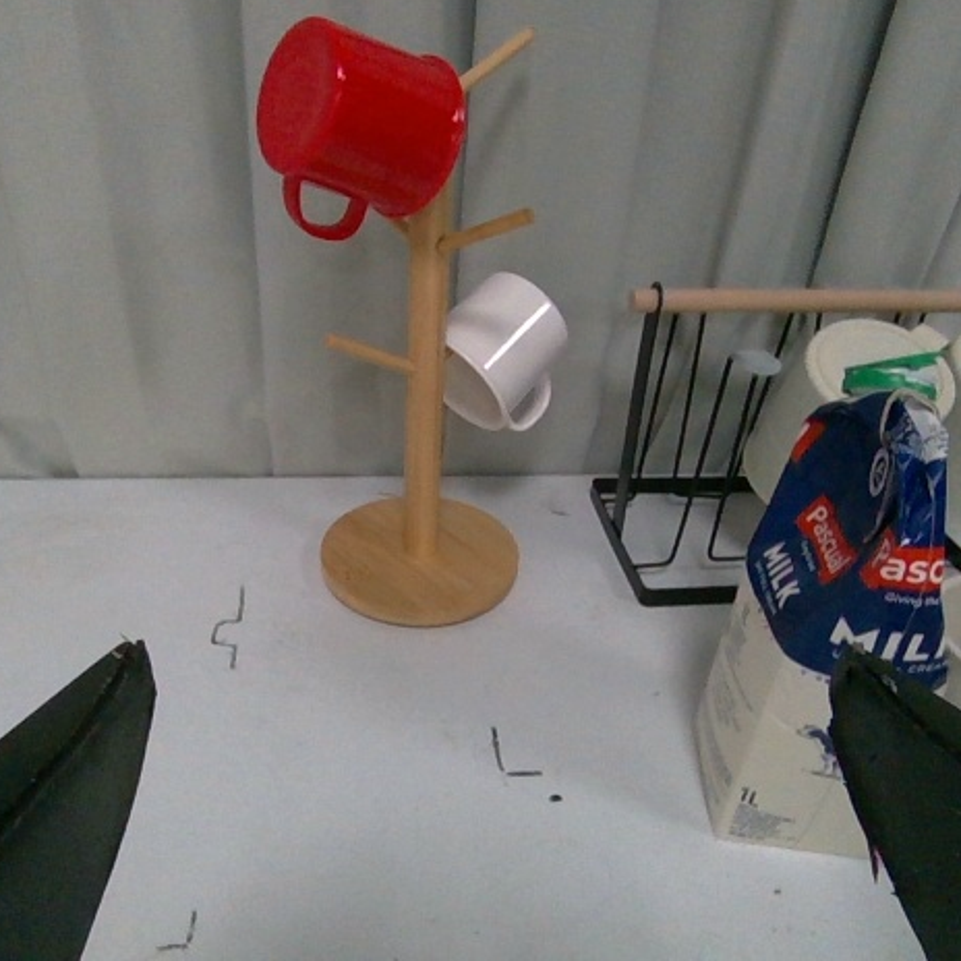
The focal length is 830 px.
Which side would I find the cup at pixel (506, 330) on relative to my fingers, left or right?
right

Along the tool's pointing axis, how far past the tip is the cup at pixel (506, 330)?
37.3 centimeters

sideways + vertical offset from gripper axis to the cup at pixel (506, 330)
right by 5.1 centimeters / down by 9.4 centimeters

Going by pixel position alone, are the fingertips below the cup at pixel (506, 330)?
yes

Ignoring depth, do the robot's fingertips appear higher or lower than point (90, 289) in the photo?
lower

